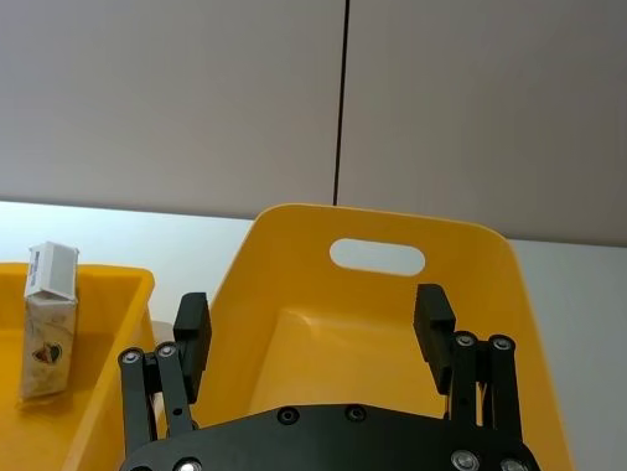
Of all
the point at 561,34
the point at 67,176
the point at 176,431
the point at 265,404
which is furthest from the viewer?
the point at 67,176

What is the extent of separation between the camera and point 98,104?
51.8 cm

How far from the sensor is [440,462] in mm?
107

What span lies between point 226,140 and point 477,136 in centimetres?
26.7

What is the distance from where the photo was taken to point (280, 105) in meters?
0.505

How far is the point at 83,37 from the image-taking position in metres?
0.473

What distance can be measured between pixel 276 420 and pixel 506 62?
0.433m

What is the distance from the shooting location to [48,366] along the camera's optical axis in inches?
13.91

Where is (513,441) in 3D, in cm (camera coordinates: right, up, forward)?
(4.6, -4.7, 11.3)

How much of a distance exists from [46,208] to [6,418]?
305mm

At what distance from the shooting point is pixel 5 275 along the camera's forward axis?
39.4 centimetres

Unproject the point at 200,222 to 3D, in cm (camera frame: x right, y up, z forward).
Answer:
(-13.7, 1.6, 58.5)

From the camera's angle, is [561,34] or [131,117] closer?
[561,34]

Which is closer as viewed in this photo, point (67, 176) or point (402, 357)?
point (402, 357)

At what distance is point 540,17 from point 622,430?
1.118 ft

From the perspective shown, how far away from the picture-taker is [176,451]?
0.111 metres

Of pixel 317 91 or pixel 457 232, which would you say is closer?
pixel 457 232

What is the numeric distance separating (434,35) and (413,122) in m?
0.089

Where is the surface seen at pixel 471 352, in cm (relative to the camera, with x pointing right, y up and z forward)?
(4.8, -3.6, 15.1)

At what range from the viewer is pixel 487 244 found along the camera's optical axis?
0.397m

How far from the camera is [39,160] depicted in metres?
0.570

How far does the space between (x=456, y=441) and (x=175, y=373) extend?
3.15 inches

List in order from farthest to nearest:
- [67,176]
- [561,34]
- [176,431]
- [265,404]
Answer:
[67,176] > [561,34] > [265,404] > [176,431]
